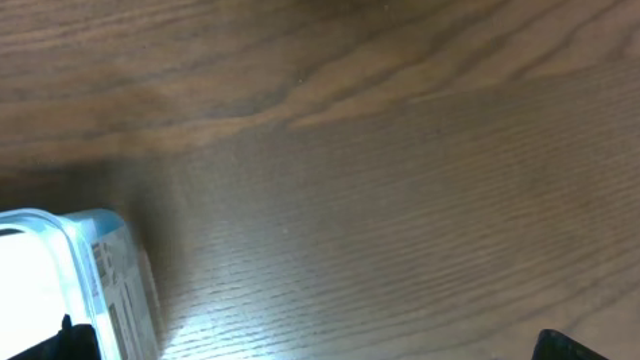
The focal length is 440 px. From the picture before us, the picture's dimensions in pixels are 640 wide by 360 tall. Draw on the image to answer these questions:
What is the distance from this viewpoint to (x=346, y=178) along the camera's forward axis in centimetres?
27.9

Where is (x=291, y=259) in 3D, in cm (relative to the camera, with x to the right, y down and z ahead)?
(-1.8, 5.1, 28.0)

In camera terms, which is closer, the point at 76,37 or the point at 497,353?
the point at 76,37

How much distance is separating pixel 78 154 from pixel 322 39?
0.166 metres

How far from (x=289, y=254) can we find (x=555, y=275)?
180mm

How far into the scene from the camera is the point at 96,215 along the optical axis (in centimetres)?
24.5

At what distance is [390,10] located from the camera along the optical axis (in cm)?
27.6

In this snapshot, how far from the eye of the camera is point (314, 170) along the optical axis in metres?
0.278

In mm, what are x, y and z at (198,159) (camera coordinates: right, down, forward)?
(-75, -12, 272)

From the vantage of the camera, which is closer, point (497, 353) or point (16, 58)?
point (16, 58)

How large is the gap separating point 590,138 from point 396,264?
0.500ft

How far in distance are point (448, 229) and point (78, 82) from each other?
248mm

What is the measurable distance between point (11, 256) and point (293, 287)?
0.155 metres

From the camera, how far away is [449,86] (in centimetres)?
28.1

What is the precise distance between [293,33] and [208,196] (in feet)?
0.373

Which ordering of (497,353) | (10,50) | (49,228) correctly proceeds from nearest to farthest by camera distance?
(49,228) < (10,50) < (497,353)

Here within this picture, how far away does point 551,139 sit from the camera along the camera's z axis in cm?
28.7

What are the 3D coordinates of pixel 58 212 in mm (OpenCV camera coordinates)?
(-163, 20, 268)

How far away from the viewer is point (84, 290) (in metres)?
0.193

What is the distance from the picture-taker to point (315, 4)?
272 millimetres

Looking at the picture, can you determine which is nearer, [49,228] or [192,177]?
[49,228]

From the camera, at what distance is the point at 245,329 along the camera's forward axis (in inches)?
11.02

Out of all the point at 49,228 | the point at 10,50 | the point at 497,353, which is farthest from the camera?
the point at 497,353
